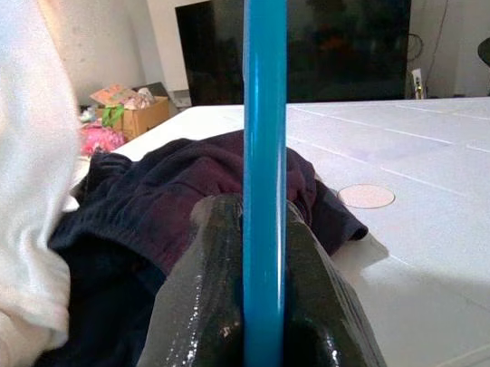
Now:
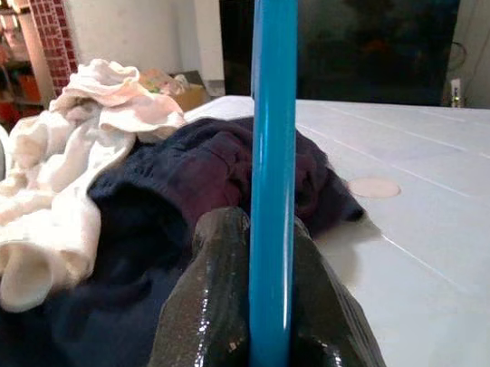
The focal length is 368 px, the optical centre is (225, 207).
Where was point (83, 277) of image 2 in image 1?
[43, 354]
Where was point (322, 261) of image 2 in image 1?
on the gripper
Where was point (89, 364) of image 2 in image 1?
out of view
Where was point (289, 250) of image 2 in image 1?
on the gripper
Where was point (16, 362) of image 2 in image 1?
out of view
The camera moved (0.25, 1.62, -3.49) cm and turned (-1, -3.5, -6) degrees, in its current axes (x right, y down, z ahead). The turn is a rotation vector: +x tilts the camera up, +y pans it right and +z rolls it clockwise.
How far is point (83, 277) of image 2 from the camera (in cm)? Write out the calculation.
In image 1: (43, 354)
Lens distortion: small
With the camera's turn undone = (43, 354) rotated by (1, 3.5, 6) degrees = (58, 325)
Disparity in y = 325 − 277 = 48 px
Pixels from centre = 325 − 207 = 118 px
Depth = (focal length × move down − pixels from centre × move ahead) ÷ disparity = (368 × 1.62 − 118 × (-3.49)) ÷ 48 = (596.16 − (-411.82)) ÷ 48 = 1007.98 ÷ 48 = 21.0 cm
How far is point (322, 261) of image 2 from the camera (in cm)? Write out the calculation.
In image 1: it moves with the camera, so can't triangulate
Depth by eye ≈ 7.4 cm
